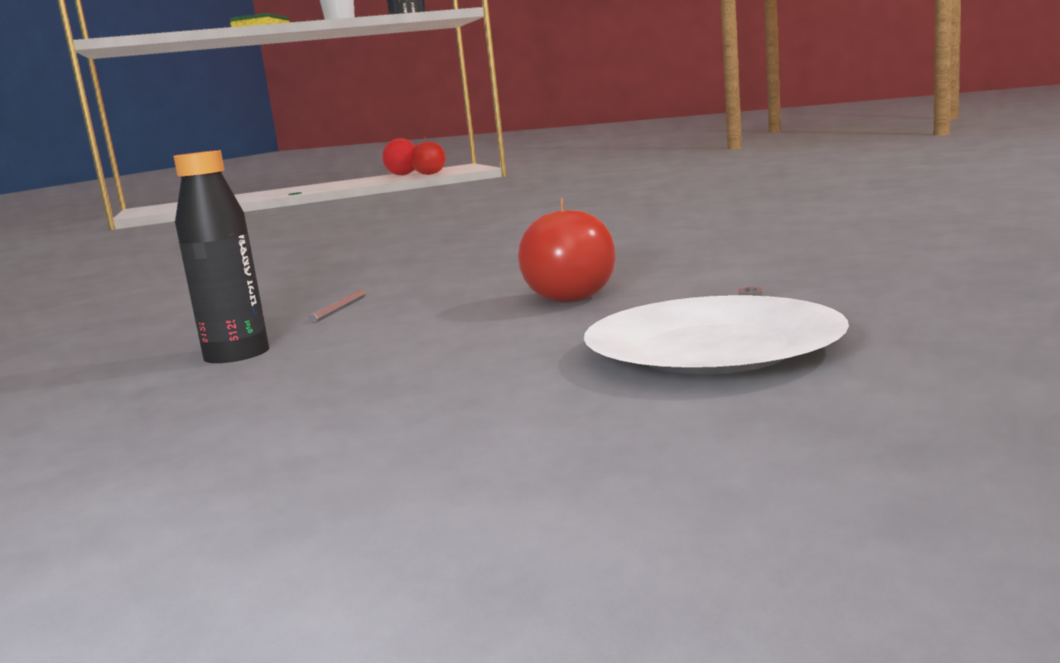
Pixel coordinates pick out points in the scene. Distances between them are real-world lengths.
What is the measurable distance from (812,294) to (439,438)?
317mm

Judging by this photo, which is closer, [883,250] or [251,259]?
[251,259]

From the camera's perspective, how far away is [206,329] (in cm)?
61.0

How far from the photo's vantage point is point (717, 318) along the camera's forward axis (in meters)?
0.568

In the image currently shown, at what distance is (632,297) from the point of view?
676 mm

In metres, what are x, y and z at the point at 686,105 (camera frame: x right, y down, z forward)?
(0.581, -0.840, 3.355)

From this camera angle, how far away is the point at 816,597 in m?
0.274

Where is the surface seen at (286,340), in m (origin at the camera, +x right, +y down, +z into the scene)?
(-0.178, 0.006, 0.659)

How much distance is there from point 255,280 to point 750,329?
0.334 m

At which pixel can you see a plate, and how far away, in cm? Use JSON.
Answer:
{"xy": [715, 333], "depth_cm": 54.5}

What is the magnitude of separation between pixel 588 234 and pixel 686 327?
12.2cm

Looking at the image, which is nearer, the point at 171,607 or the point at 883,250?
the point at 171,607

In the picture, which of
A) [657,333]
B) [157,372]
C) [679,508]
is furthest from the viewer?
[157,372]

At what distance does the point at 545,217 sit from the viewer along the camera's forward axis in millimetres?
664

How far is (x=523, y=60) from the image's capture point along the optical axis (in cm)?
359.3

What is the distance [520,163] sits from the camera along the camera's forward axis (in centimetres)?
201.6

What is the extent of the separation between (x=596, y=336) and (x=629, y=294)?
16.0 cm

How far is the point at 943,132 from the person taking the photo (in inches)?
64.09
